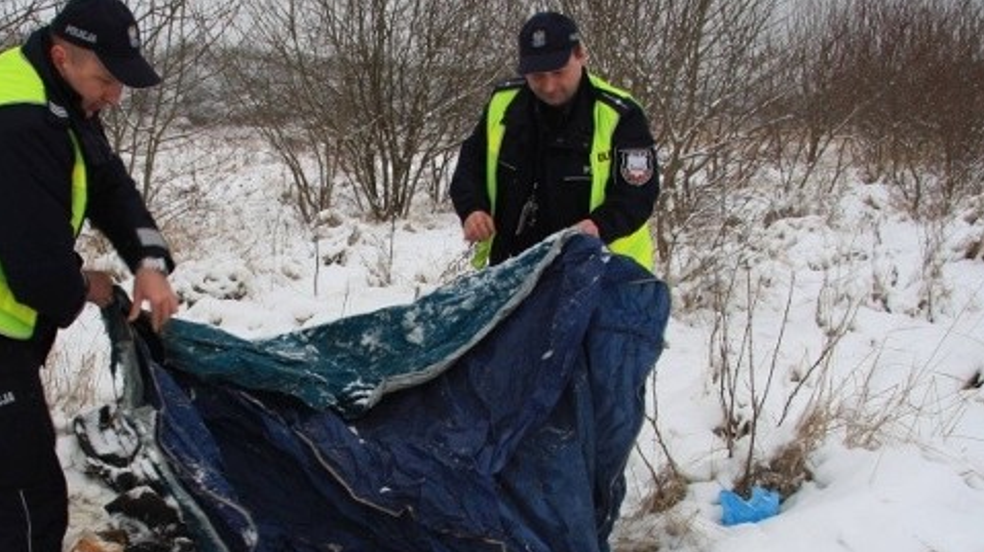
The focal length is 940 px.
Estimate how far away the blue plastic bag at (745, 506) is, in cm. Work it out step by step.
Edge pixels: (720, 509), (781, 502)
Physical size ≈ 21.0 cm
Size in the image = √((781 - 720)² + (509 - 502)²) = 61 px
Distance from the camera = focal length · physical size / size in the image = 940 · 21.0 / 61 = 323.6 cm
